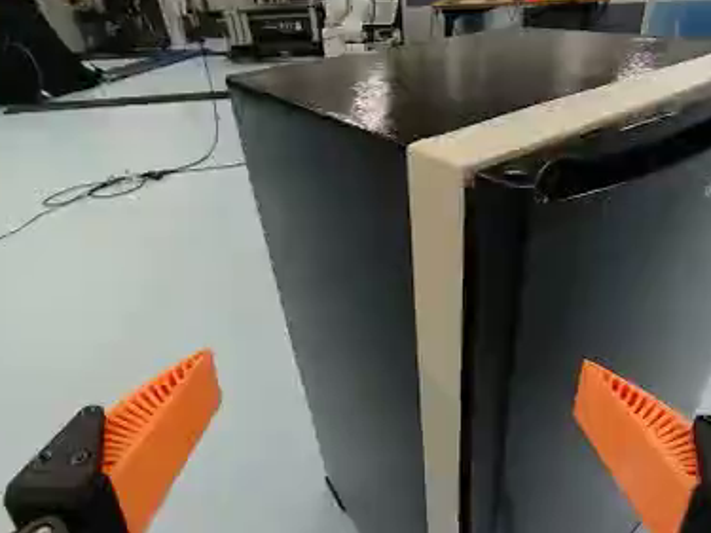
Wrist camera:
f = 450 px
Q: farther from camera: pixel column 605, row 260 than pixel column 74, row 78?
A: No
Q: I want to know how far pixel column 452, row 188 is from the camera. Give it in m. Leave out the unit.
A: 0.24
Q: What is the distance between the camera and pixel column 253, row 128, in m? Leave out the unit.
A: 0.49
